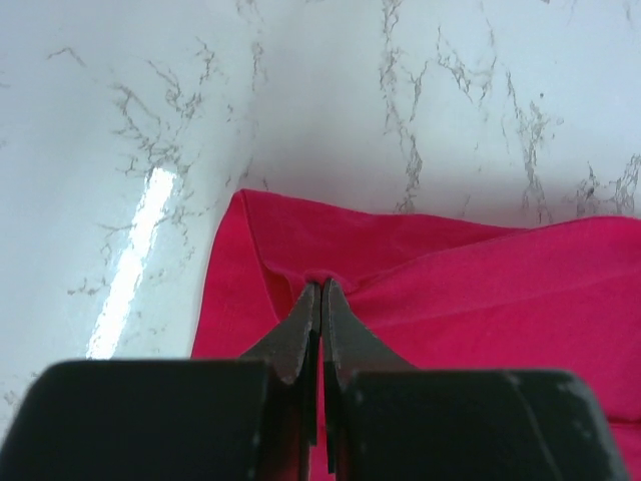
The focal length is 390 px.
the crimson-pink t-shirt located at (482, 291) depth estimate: 27.7 cm.
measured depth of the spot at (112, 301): 22.0 cm.
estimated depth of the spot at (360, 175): 24.7 cm.
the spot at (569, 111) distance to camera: 28.2 cm.
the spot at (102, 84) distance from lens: 19.8 cm.
